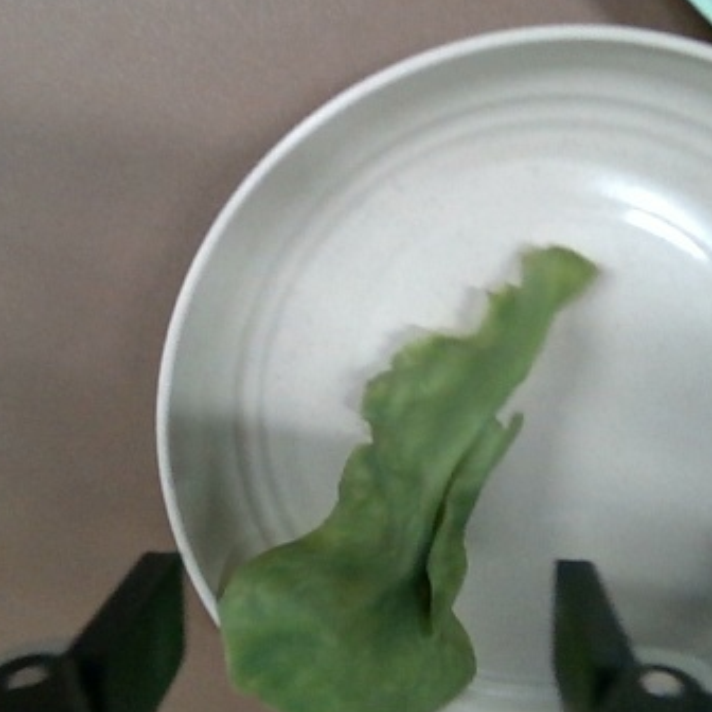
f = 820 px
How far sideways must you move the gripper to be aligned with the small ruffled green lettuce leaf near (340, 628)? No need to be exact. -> Left by 1 centimeter.
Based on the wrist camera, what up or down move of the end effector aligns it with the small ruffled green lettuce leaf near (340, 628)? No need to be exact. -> Down by 2 centimeters.
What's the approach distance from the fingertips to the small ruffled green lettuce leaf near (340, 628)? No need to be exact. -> 3 centimeters.
